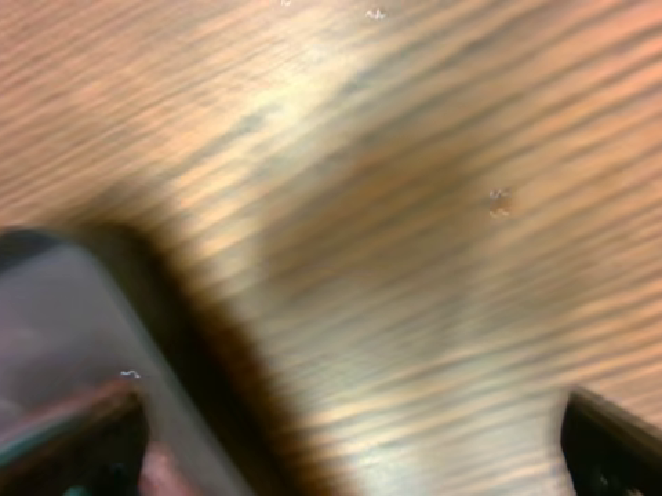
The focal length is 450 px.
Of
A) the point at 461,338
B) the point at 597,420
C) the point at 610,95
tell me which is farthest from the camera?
the point at 461,338

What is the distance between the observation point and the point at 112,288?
143 mm

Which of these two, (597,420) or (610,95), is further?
(610,95)

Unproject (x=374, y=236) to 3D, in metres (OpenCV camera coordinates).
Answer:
(0.017, -0.005, 0.173)

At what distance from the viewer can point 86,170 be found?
175 millimetres

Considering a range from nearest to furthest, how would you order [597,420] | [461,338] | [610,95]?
[597,420], [610,95], [461,338]

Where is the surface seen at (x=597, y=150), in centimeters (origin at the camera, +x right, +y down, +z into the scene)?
(9.8, -3.6, 15.8)

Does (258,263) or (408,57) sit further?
(258,263)

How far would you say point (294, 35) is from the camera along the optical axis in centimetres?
15.6

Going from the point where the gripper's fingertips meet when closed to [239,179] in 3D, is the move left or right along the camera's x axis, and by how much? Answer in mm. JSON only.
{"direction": "left", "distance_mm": 39}

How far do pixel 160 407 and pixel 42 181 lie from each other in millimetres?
104

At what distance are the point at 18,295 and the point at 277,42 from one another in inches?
5.72

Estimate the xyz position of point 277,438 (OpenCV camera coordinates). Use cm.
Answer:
(-2.3, 8.5, 20.0)

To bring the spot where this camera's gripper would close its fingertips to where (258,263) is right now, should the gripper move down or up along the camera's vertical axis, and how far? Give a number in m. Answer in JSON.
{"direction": "up", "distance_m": 0.028}

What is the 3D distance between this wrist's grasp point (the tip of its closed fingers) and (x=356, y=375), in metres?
0.096

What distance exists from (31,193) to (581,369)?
232mm

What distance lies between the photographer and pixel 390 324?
182 mm

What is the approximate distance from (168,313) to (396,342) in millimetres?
90

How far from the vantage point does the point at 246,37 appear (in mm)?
158

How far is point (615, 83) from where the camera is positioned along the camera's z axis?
15.1 cm

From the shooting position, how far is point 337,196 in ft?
0.557

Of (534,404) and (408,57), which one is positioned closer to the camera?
(408,57)

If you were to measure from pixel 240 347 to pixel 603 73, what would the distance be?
17.3 centimetres

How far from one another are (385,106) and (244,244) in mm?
75

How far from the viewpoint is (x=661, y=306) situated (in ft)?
0.561

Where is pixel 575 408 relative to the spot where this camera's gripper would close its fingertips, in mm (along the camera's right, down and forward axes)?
(45, -2, -8)

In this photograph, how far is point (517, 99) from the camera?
156 millimetres
